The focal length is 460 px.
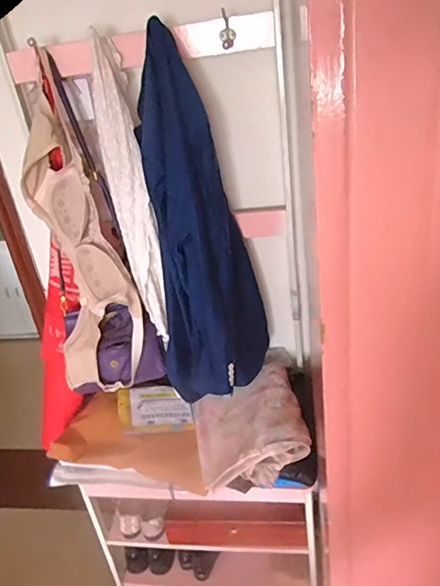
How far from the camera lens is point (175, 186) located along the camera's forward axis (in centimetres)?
92.3

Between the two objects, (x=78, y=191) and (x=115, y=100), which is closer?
(x=115, y=100)

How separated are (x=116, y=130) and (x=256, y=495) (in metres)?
0.841

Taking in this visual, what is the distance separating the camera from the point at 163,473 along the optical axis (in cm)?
107.5

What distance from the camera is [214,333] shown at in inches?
40.03

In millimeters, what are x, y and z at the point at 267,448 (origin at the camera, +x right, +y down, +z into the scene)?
(100, 330, 976)

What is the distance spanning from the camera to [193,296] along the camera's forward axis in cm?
100.2

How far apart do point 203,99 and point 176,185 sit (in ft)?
0.626

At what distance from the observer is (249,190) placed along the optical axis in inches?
40.55

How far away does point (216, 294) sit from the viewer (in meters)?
1.003

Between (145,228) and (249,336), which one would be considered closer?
(145,228)

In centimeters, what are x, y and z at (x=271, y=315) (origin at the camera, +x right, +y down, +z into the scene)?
(13.0, 5.8, 115.8)

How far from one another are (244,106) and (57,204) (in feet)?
1.473

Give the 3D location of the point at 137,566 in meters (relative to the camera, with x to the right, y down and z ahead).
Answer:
(-0.246, 0.821, 1.386)

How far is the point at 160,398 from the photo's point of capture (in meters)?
1.158

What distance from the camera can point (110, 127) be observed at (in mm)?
907

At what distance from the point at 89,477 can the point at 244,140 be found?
86.8 cm

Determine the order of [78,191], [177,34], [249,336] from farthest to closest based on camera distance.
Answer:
[249,336] → [78,191] → [177,34]

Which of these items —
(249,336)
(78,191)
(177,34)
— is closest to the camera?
(177,34)

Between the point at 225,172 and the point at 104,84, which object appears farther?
the point at 225,172

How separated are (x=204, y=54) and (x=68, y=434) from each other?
0.914 metres

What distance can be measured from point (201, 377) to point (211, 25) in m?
0.711

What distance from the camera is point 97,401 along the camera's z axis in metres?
1.198
